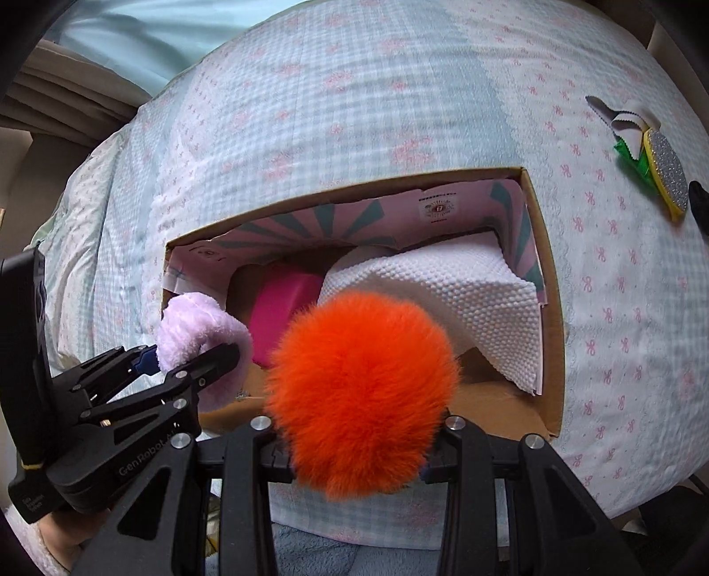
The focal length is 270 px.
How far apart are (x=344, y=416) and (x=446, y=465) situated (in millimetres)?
34

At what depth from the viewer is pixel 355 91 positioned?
26.7 centimetres

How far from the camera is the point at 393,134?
0.824 feet

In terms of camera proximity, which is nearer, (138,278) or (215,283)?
(215,283)

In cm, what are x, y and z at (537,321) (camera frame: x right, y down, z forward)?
(10.6, 1.1, 13.5)

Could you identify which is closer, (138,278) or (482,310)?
(482,310)

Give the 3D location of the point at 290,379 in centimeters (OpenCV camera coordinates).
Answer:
(-2.0, 2.3, 7.9)

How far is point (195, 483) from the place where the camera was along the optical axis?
0.181 feet

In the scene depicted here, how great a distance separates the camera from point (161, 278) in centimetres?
36.2

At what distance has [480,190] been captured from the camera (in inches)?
5.92

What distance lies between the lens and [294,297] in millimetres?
231

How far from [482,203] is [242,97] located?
426mm

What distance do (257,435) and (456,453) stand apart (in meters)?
0.061

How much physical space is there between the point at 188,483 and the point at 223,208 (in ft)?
1.150

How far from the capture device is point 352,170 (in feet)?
0.870

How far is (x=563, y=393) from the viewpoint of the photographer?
112mm

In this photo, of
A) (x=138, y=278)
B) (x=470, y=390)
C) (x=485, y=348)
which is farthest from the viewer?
(x=138, y=278)

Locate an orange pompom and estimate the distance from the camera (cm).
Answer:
(361, 390), 7.2 cm

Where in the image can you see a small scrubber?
(665, 173)
